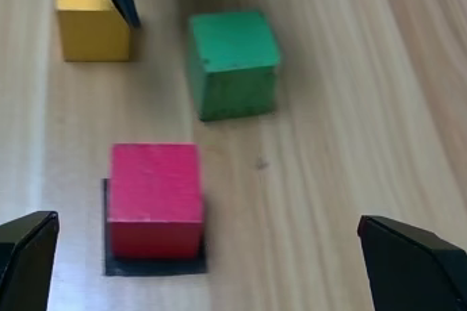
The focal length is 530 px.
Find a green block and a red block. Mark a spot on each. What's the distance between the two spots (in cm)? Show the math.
Green block: at (233, 57), depth ≈ 27.5 cm
Red block: at (154, 187), depth ≈ 23.6 cm
Difference in the image plane ≈ 7.9 cm
Depth difference = 27.5 - 23.6 = 3.9 cm
Straight-line distance = √(difference in the image plane² + depth difference²) = √(7.9² + 3.9²) = 8.8 cm
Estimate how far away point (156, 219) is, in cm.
22.9
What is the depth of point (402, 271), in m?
0.11
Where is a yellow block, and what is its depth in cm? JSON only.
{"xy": [95, 31], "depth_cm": 30.1}
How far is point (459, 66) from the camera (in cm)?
31.9
